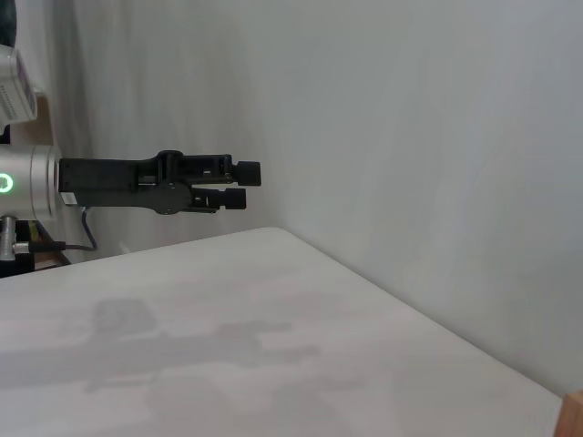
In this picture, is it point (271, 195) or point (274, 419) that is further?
point (271, 195)

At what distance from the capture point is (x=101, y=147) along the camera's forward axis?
1.595m

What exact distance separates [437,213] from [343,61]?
219mm

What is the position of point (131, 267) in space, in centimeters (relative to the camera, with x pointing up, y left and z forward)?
(-6.1, 21.2, 70.8)

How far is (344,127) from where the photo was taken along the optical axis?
2.245 feet

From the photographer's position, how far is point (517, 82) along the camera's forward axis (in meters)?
0.480

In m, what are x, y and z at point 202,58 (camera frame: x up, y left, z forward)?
(0.281, 0.165, 0.964)

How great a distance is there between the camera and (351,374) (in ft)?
1.709

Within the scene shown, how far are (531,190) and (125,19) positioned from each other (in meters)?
1.038

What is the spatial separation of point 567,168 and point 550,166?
16mm

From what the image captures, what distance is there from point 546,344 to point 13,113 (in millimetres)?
487

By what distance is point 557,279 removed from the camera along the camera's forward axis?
485mm

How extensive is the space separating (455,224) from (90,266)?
45.1 cm

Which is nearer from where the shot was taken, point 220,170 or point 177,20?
point 220,170

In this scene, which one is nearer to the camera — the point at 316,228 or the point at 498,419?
the point at 498,419

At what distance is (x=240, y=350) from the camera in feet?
1.802

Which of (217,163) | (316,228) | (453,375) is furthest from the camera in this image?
(316,228)

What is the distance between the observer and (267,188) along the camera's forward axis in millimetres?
867

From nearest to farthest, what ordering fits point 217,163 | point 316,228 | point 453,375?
point 217,163
point 453,375
point 316,228

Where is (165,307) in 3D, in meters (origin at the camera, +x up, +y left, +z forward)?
(-0.098, 0.148, 0.620)

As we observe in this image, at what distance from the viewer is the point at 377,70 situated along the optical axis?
0.618 m

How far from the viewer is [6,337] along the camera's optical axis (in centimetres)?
55.7

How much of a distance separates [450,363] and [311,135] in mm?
351
